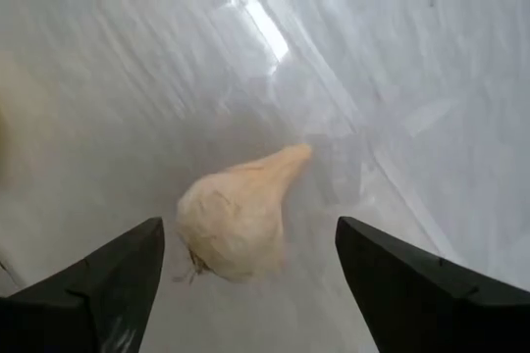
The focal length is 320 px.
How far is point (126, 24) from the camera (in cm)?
15.1
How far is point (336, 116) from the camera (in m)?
0.154
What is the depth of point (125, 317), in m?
0.075
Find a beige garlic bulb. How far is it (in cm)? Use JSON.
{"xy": [229, 206], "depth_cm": 11.4}
